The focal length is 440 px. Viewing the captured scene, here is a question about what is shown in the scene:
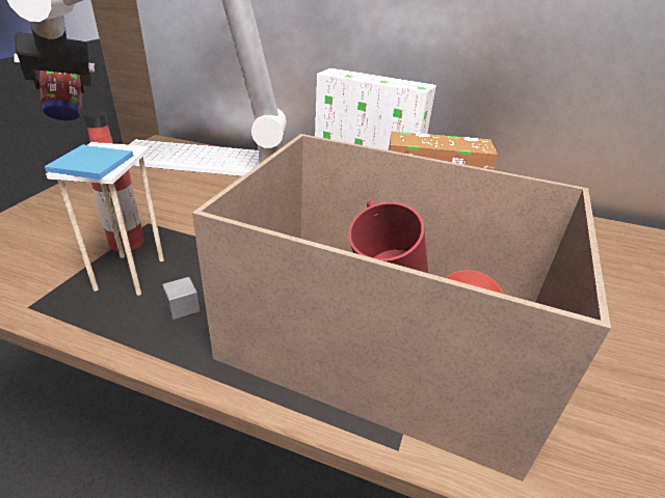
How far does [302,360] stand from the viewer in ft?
1.643

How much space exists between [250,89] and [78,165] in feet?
1.248

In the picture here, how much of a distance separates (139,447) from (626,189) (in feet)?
4.192

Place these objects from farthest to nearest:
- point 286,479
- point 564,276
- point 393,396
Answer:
point 286,479 > point 564,276 > point 393,396

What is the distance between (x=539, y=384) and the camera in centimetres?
39.2

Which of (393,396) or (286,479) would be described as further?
(286,479)

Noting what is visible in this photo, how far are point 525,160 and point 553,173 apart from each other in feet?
0.211

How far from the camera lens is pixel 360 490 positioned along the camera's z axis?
1.068 meters

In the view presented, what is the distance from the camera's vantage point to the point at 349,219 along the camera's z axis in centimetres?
68.6

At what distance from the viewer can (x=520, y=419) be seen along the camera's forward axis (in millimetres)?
422

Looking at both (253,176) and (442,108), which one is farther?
(442,108)

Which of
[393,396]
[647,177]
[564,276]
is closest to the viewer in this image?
[393,396]

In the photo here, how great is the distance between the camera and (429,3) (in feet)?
2.835

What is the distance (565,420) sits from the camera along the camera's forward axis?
530 mm

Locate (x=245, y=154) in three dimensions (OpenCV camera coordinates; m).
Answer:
(-0.217, -0.236, 1.086)

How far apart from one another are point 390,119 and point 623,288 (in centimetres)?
47.7

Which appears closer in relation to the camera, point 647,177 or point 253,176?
point 253,176

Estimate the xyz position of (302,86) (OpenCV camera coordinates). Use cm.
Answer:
(-7.1, -38.1, 103.3)

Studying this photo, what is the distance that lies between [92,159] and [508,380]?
1.820ft

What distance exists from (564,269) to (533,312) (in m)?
0.192

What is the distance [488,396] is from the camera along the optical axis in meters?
0.422

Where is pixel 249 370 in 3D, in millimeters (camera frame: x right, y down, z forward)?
(-105, 154, 552)

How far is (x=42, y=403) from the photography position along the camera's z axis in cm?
120.0
